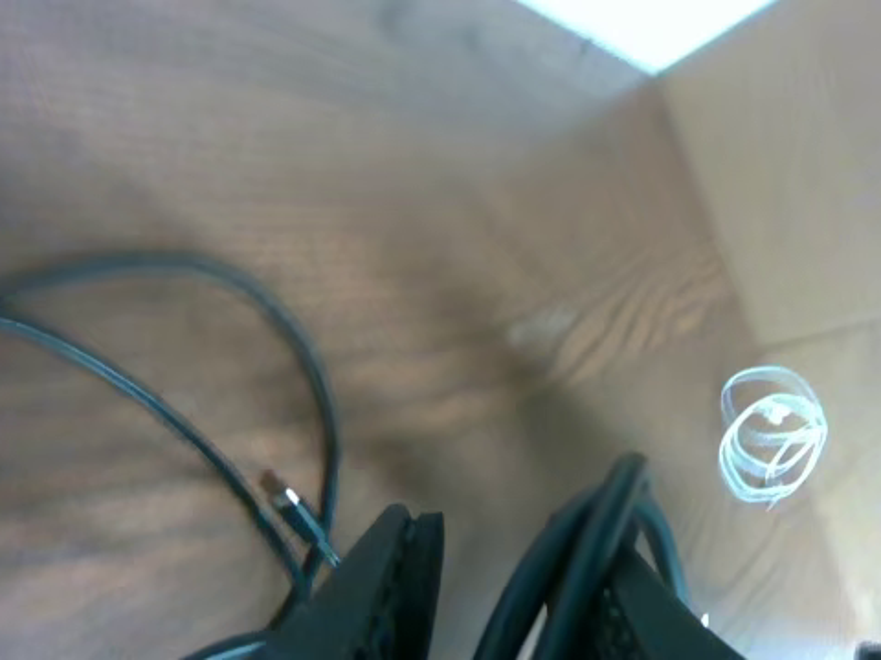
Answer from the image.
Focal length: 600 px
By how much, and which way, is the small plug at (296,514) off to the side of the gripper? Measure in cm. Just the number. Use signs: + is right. -7.5
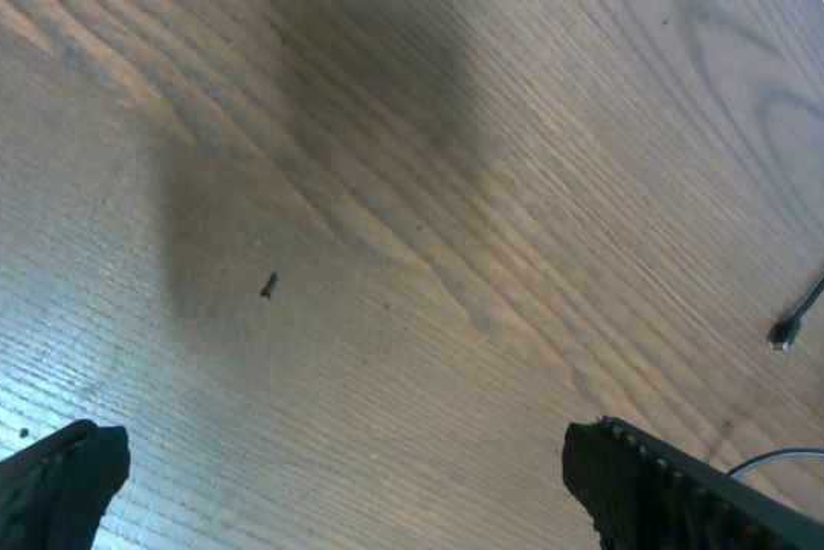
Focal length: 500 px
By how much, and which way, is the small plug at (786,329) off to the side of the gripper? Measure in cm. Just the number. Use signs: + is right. +31.7
